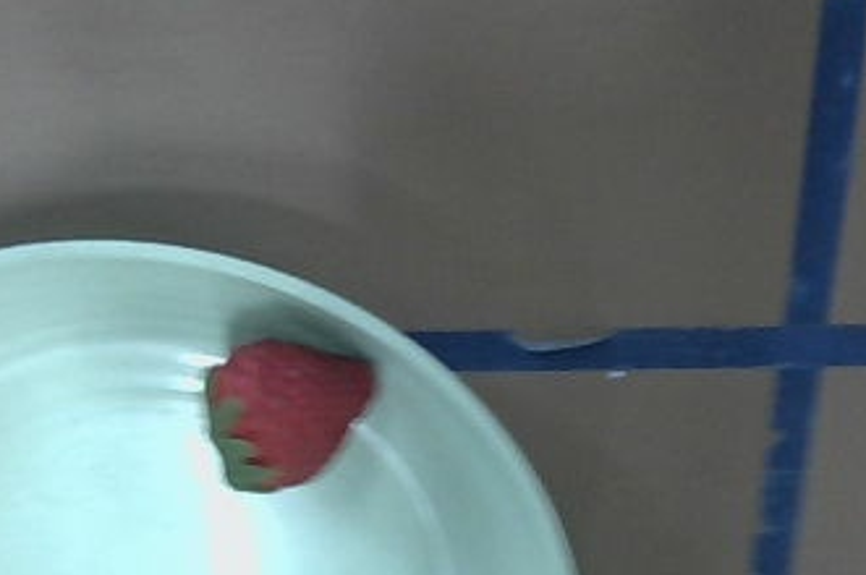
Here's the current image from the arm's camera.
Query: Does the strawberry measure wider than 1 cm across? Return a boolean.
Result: true
